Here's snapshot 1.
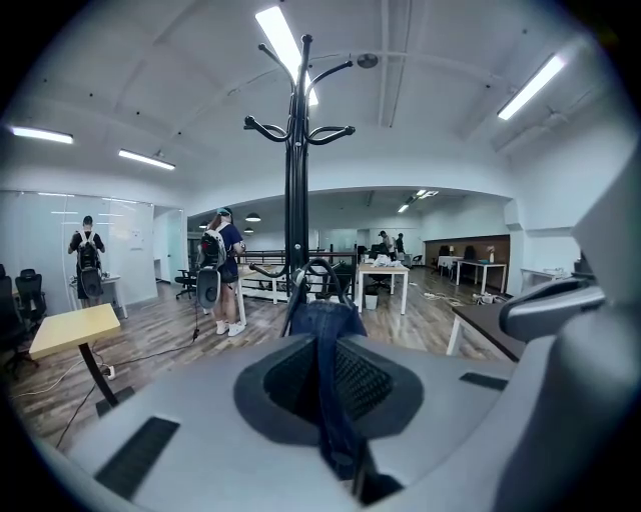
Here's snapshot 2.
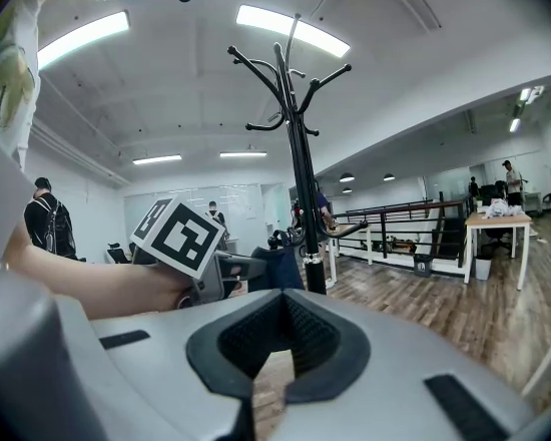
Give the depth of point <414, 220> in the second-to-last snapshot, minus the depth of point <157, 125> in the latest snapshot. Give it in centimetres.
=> 168 cm.
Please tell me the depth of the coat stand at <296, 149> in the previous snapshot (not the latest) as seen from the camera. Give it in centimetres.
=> Approx. 30 cm.
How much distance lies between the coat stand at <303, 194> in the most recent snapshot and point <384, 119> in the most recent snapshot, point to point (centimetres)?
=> Approx. 265 cm.
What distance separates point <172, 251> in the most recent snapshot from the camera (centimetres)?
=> Approx. 12 cm.
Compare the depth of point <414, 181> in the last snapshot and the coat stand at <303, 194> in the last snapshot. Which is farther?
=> Point <414, 181> in the last snapshot.
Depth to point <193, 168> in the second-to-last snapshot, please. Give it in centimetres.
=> Approx. 285 cm.
